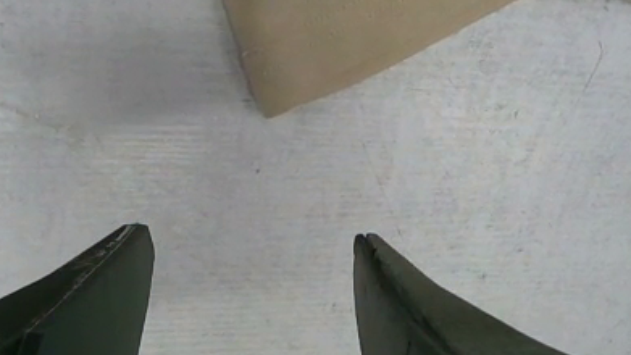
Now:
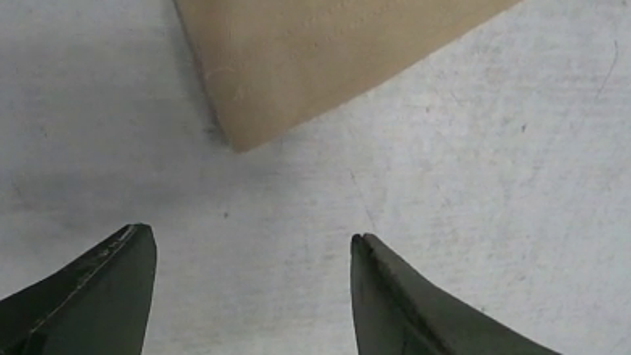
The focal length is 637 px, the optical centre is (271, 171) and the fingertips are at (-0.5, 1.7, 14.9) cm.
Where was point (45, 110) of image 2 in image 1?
[121, 77]
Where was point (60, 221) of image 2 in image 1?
[127, 165]
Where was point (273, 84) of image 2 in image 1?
[296, 65]
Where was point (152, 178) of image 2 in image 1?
[199, 135]
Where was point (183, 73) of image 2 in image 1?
[226, 53]
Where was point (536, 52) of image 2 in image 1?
[525, 48]
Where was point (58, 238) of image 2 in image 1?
[125, 177]
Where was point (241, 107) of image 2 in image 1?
[269, 81]
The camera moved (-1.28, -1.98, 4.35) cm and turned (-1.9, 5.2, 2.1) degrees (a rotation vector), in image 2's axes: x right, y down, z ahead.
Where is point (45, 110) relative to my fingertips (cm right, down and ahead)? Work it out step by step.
In image 1: (121, 77)
Lens distortion: small
Corrected for the turn = (121, 77) rotated by (1.9, -5.2, -2.1) degrees = (54, 59)
Disparity in y = 59 - 110 = -51 px
Pixels from centre = 59 - 171 = -112 px
Depth = (focal length * move down - pixels from centre * move ahead) / disparity = (637 * (-1.98) - (-112) * 4.35) / (-51) = (-1261.26 - (-487.2)) / (-51) = -774.06 / (-51) = 15.2 cm
Right of the camera = (x - centre x) * depth / focal length = (45 - 271) * 15.2 / 637 = -5.4 cm
Down from the camera = (y - centre y) * depth / focal length = (110 - 171) * 15.2 / 637 = -1.5 cm
From the fingertips = (right, down, depth) - fingertips = (-5.4, -1.5, 15.2) - (-0.5, 1.7, 14.9) = (-4.9, -3.2, 0.3) cm
Would the fingertips close on that exact spot? no
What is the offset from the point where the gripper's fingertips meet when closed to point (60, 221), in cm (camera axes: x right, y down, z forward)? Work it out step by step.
In image 1: (127, 165)
Lens distortion: small
Corrected for the turn = (127, 165) rotated by (1.9, -5.2, -2.1) degrees = (64, 150)
Disparity in y = 150 - 221 = -71 px
Pixels from centre = 150 - 171 = -21 px
Depth = (focal length * move down - pixels from centre * move ahead) / disparity = (637 * (-1.98) - (-21) * 4.35) / (-71) = (-1261.26 - (-91.35)) / (-71) = -1169.91 / (-71) = 16.5 cm
Right of the camera = (x - centre x) * depth / focal length = (60 - 271) * 16.5 / 637 = -5.5 cm
Down from the camera = (y - centre y) * depth / focal length = (221 - 171) * 16.5 / 637 = 1.3 cm
From the fingertips = (right, down, depth) - fingertips = (-5.5, 1.3, 16.5) - (-0.5, 1.7, 14.9) = (-5.0, -0.4, 1.6) cm
Would the fingertips close on that exact spot? no
